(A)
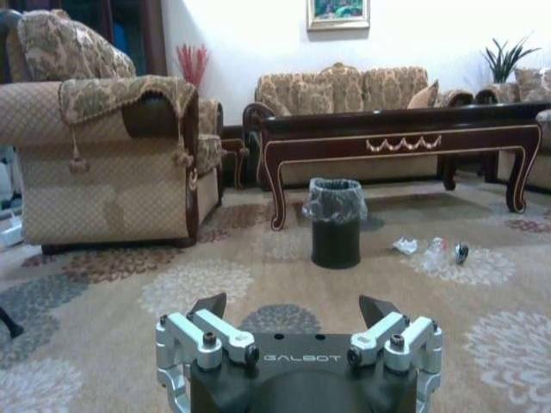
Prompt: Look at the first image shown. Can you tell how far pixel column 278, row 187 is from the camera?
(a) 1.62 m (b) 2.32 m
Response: (a) 1.62 m

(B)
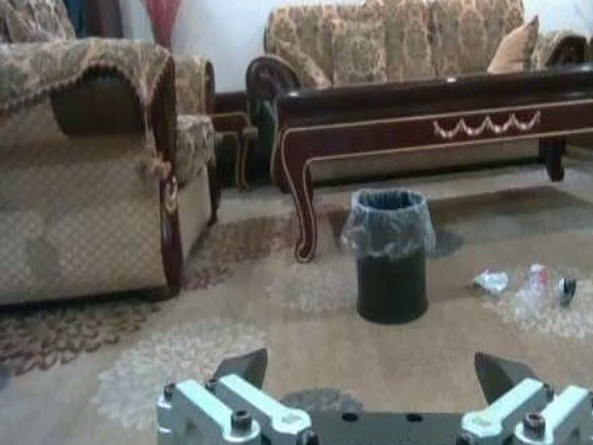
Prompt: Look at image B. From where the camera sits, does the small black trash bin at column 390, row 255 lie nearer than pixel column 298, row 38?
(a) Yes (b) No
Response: (a) Yes

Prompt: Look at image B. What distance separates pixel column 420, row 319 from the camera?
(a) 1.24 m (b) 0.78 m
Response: (a) 1.24 m

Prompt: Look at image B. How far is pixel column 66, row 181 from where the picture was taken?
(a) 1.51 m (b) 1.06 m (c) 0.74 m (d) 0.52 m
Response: (a) 1.51 m

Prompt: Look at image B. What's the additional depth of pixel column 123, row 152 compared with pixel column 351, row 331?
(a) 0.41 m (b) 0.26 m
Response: (b) 0.26 m

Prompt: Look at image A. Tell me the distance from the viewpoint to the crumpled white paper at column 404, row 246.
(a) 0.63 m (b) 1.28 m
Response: (b) 1.28 m

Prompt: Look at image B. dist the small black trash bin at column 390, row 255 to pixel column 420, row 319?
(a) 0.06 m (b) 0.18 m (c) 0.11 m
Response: (b) 0.18 m

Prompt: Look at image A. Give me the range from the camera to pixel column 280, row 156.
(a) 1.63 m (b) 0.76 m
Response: (a) 1.63 m

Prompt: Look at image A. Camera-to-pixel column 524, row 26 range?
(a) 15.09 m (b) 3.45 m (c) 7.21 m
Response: (b) 3.45 m

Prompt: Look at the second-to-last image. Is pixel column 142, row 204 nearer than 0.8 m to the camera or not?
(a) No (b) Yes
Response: (a) No

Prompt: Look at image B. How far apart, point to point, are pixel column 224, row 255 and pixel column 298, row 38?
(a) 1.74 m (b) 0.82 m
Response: (a) 1.74 m

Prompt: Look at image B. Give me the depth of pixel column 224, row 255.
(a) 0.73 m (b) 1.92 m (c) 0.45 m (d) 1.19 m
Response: (b) 1.92 m

